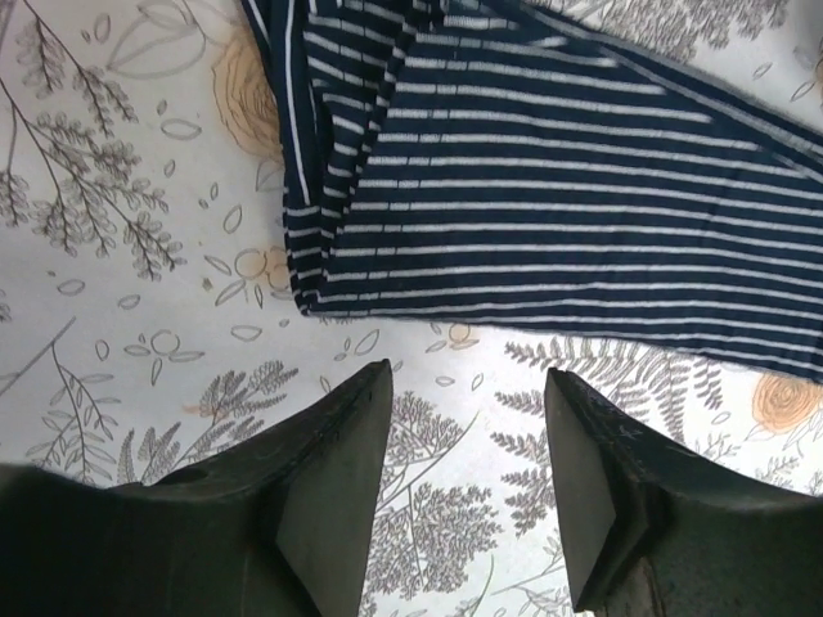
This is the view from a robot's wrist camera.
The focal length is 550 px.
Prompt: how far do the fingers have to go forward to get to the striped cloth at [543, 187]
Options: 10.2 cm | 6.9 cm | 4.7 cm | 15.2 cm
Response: 6.9 cm

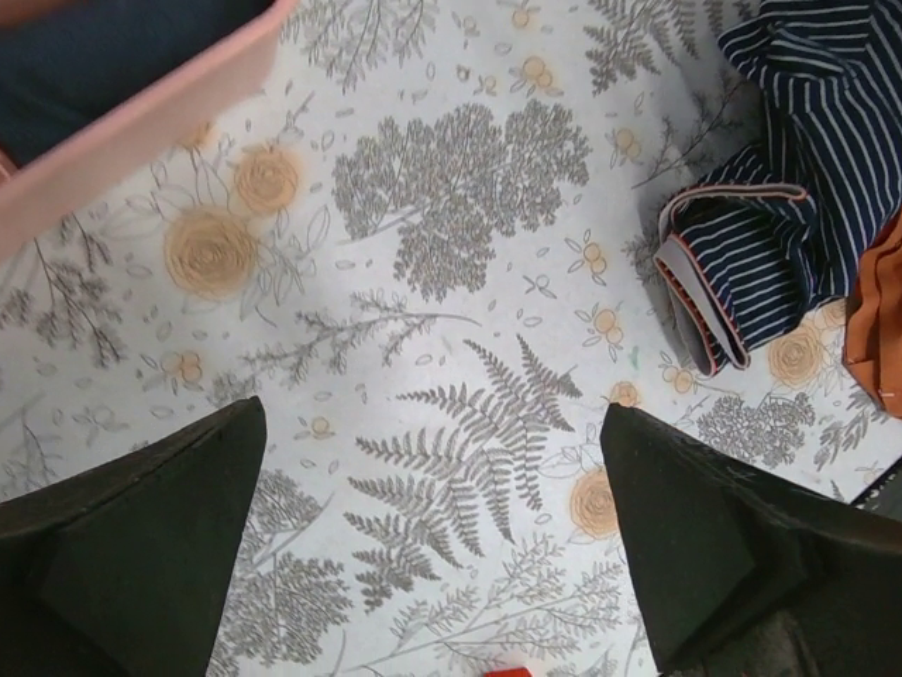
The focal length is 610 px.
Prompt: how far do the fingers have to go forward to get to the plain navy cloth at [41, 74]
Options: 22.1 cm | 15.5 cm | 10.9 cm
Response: 10.9 cm

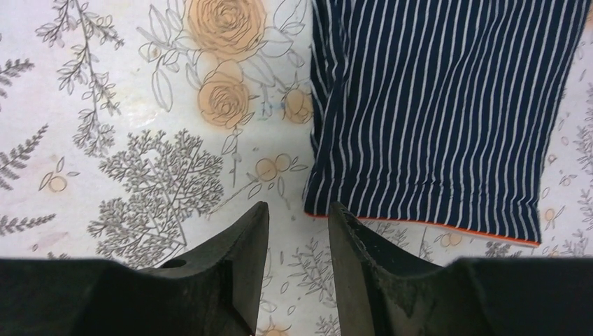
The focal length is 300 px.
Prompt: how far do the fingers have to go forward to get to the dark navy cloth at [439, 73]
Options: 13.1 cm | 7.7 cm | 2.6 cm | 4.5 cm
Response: 7.7 cm

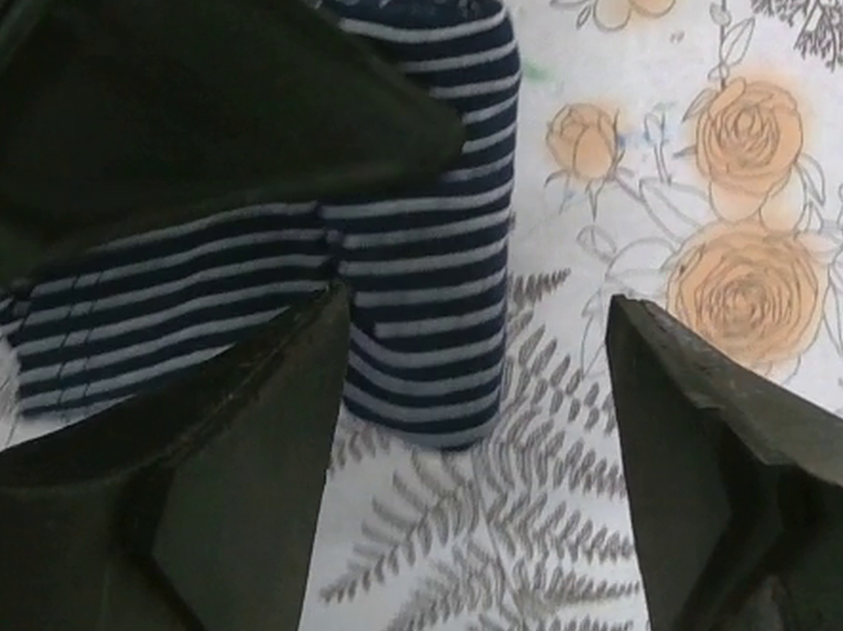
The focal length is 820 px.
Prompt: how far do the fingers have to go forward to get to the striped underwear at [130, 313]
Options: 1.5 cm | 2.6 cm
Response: 2.6 cm

